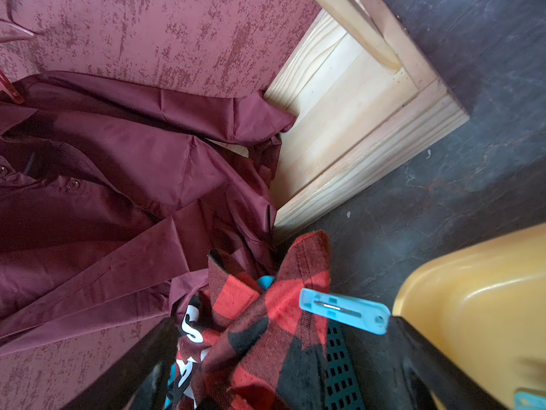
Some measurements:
Input: Which is the more faraway one, the surface at (47, 220) or the surface at (143, 389)?
Output: surface at (47, 220)
Input: If you measured from the camera, would the surface at (205, 342) or the surface at (493, 284) be closer?
Output: surface at (493, 284)
Input: Give me the depth of the surface at (71, 199). (Unit: inches)
Output: 12.6
Input: Who's closer to the camera, the surface at (396, 366) or the surface at (107, 31)?
Output: surface at (396, 366)
Input: Judging from the image, how far is the surface at (143, 389) from the surface at (71, 199), in inches?
Output: 13.3
Input: how far between the surface at (493, 284) and the surface at (205, 342)
(Unit: inches)
Output: 9.4
